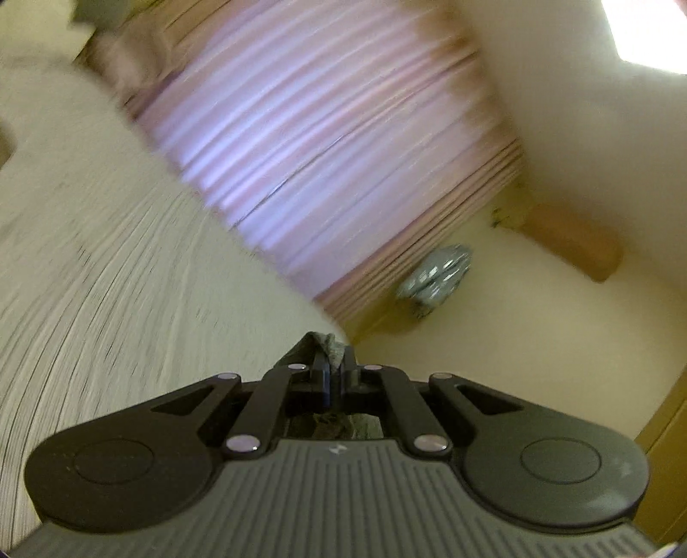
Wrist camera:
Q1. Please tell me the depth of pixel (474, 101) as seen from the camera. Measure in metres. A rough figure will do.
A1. 1.89 m.

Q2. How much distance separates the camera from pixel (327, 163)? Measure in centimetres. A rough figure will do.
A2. 184 cm.

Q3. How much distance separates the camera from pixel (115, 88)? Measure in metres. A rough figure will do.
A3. 0.95 m.

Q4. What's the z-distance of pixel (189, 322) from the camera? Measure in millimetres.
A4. 612 mm.

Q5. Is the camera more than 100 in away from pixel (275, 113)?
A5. No.

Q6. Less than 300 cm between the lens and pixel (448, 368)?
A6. Yes.

